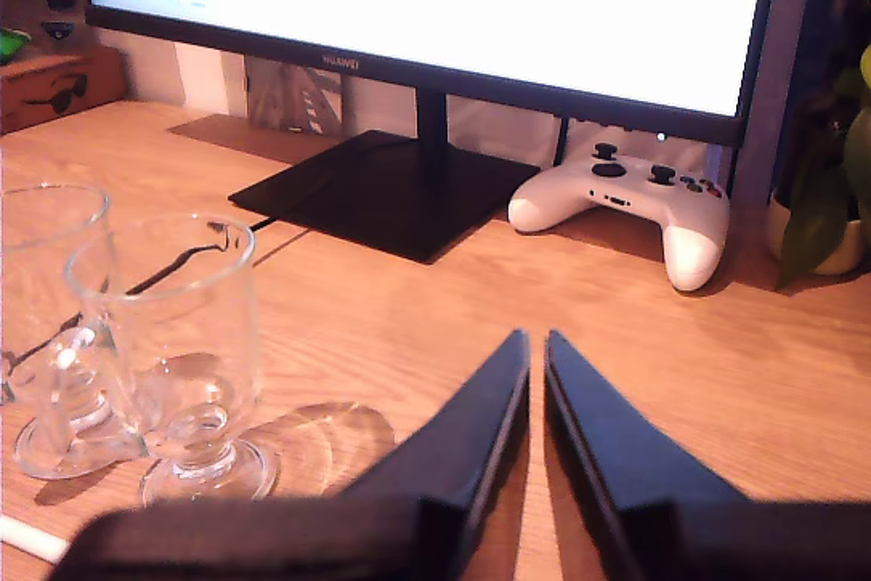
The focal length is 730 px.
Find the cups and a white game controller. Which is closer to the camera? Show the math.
Cups: at (48, 310), depth ≈ 27.8 cm
White game controller: at (634, 204), depth ≈ 48.9 cm
Depths: 27.8 < 48.9
Answer: cups
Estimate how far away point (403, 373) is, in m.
0.382
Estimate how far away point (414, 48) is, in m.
0.468
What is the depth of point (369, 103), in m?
0.692
